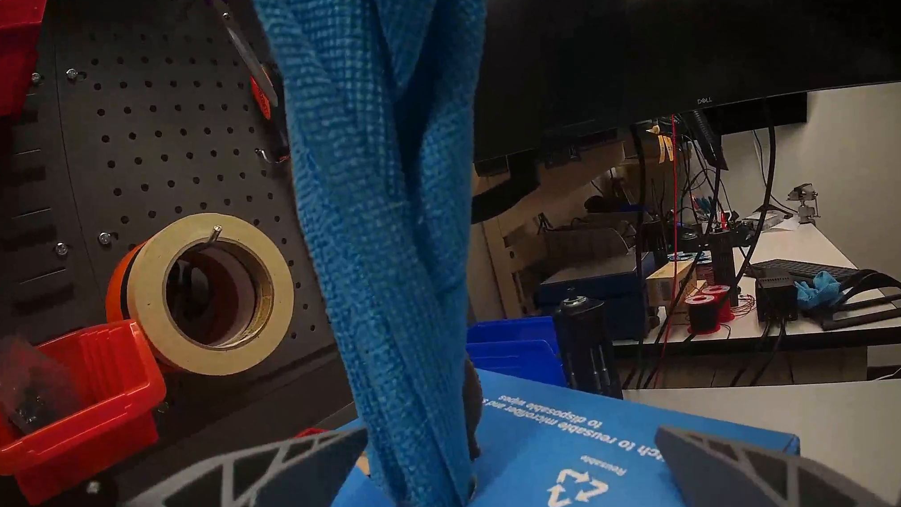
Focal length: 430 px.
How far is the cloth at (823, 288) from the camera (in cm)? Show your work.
Real size ~ 8.0 cm
Endpoints: (797, 300), (838, 282)
Size in the image = sqrt((838 - 797)**2 + (300 - 282)**2) = 45 px
Distance from the camera = focal length * real size / size in the image = 430 * 8.0 / 45 = 76.4 cm
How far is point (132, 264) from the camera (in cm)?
27.4
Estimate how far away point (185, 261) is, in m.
0.348
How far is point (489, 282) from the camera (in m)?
1.020
